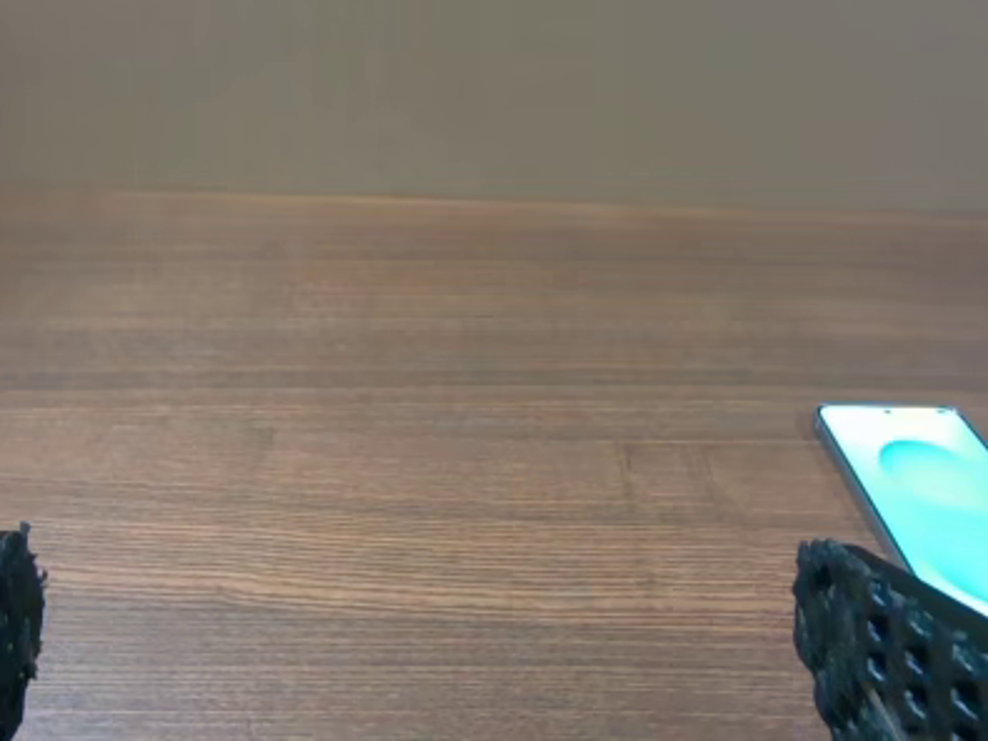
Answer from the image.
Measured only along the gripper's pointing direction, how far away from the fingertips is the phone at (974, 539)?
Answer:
0.176 metres
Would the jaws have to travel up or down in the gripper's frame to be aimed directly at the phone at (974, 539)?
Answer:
down
